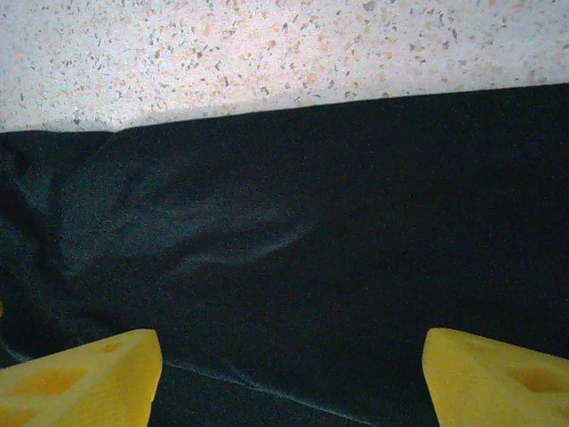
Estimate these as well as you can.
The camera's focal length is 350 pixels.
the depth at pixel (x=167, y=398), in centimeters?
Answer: Roughly 22cm
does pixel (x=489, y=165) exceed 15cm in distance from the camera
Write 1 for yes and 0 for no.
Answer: 0
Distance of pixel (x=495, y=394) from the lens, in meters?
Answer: Roughly 0.06m
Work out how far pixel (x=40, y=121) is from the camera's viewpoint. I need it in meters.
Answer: Roughly 0.24m
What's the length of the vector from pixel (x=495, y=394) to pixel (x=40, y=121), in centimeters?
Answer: Roughly 29cm
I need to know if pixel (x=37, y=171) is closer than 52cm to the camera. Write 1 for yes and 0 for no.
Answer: 1
